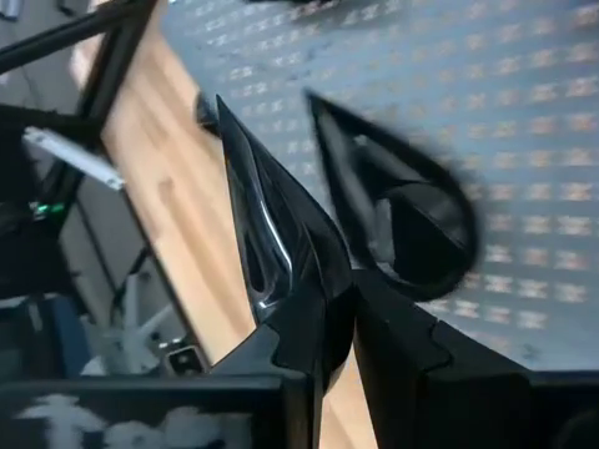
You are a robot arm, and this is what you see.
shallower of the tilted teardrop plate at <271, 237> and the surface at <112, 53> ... the tilted teardrop plate at <271, 237>
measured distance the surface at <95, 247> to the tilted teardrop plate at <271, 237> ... 118.7in
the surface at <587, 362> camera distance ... 5.1in
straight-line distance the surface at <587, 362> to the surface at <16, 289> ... 97.3in
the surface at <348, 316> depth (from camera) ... 3.8in
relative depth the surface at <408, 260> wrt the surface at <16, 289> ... -74.6in
